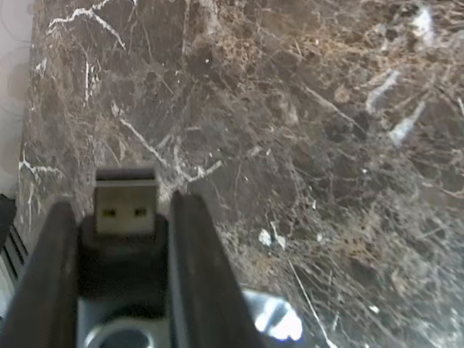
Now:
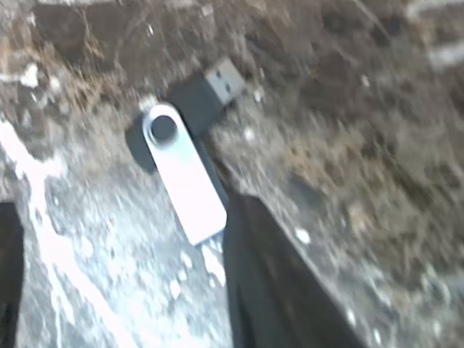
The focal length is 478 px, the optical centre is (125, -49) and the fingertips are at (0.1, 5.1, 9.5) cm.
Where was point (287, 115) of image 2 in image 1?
[333, 215]
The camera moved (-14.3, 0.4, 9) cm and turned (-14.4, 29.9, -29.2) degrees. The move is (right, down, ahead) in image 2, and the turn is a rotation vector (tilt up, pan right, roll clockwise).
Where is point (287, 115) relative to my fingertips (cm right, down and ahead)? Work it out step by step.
In image 1: (333, 215)
Lens distortion: small
With the camera's turn undone = (333, 215) rotated by (14.4, -29.9, 29.2) degrees = (-34, 73)
Shift in x = -34 − 287 = -321 px
Pixels from centre = -34 − 125 = -159 px
Depth = (focal length × move right − pixels from centre × move ahead) ÷ shift = (478 × (-14.3) − (-159) × 9) ÷ (-321) = (-6835.4 − (-1431)) ÷ (-321) = -5404.4 ÷ (-321) = 16.8 cm
Right of the camera ≈ 5.7 cm
Down from the camera ≈ 5.4 cm
From the fingertips = (right, down, depth) − fingertips = (5.7, 5.4, 16.8) − (0.1, 5.1, 9.5) = (5.6, 0.3, 7.3) cm
Would closing now pinch that exact spot? no
